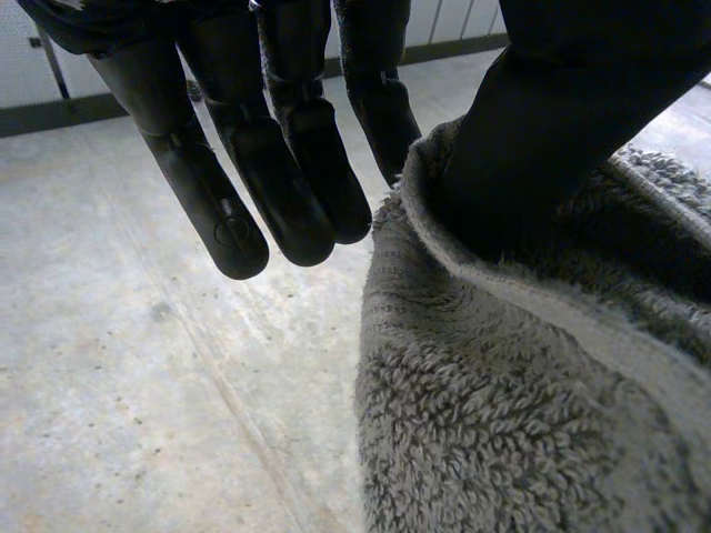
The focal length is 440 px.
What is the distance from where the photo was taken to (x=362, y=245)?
1074 mm

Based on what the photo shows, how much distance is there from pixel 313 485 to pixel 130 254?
62.2cm

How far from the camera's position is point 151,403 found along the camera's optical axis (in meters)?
0.73

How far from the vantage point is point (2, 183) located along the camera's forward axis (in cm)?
103.5

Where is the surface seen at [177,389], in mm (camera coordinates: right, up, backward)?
(-313, -208, -757)

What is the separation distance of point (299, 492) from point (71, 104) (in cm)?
119.4

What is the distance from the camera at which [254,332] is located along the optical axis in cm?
85.9

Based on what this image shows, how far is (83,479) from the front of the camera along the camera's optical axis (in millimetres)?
644

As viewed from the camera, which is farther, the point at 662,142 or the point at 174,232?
the point at 662,142

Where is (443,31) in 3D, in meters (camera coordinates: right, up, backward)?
(0.370, 1.014, -1.838)

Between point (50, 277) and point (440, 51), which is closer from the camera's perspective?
point (50, 277)

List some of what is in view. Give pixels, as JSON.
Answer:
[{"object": "thick grey terry towel", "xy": [500, 445]}]

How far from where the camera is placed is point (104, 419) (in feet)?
2.31

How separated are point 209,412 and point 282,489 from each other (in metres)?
0.18

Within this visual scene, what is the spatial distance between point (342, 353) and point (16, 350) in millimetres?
581

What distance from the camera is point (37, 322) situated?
0.80m

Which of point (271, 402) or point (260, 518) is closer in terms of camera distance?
point (260, 518)

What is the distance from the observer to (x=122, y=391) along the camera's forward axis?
740 mm
